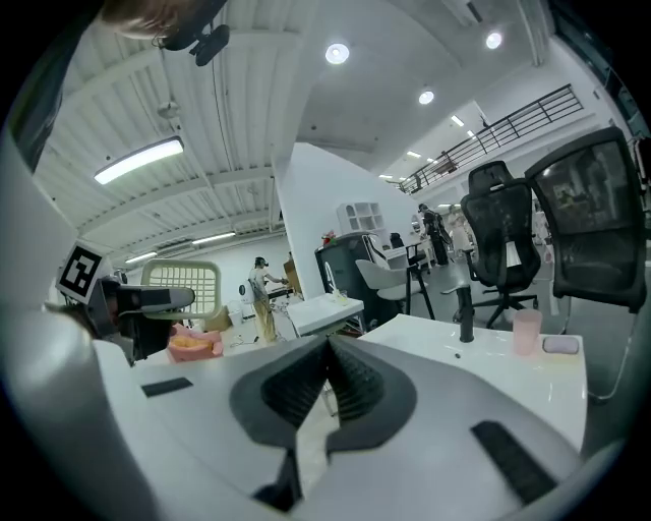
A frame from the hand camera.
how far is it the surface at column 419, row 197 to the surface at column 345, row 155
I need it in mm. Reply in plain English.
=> In the real scene, the surface at column 419, row 197 and the surface at column 345, row 155 are separated by 3763 mm, point to point.
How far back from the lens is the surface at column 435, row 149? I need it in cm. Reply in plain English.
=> Relative to the camera, the surface at column 435, row 149 sits at a depth of 450.3 cm.
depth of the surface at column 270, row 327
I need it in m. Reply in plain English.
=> Measured from the camera, the surface at column 270, row 327 is 2.596 m away.
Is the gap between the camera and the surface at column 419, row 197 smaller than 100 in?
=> Nope.
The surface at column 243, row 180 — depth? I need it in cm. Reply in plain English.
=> The z-distance from the camera to the surface at column 243, row 180 is 205.6 cm.
